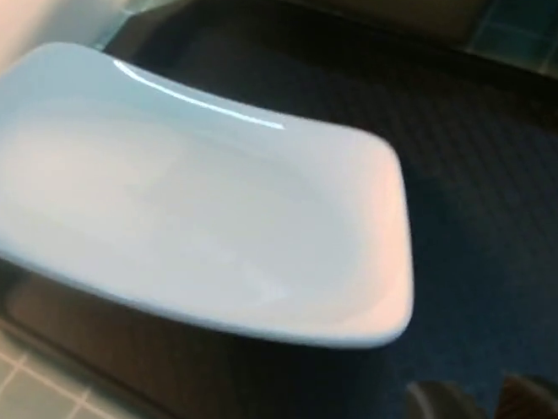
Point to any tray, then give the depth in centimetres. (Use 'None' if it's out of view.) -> column 526, row 172, 48.0 cm
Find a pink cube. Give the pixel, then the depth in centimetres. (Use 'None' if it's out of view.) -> None
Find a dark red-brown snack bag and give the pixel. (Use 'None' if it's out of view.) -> None
